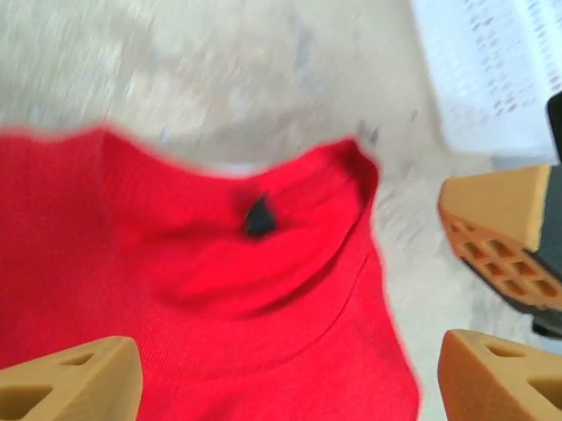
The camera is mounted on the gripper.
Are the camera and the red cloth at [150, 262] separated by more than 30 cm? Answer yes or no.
No
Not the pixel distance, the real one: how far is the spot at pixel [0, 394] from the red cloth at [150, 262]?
7.5 cm
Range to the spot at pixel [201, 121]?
21.8 cm
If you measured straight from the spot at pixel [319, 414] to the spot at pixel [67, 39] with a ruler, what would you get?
18.5 cm
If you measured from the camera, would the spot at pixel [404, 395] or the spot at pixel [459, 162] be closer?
The spot at pixel [404, 395]
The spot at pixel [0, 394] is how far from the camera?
7.3 cm
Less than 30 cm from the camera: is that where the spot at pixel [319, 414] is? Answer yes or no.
Yes
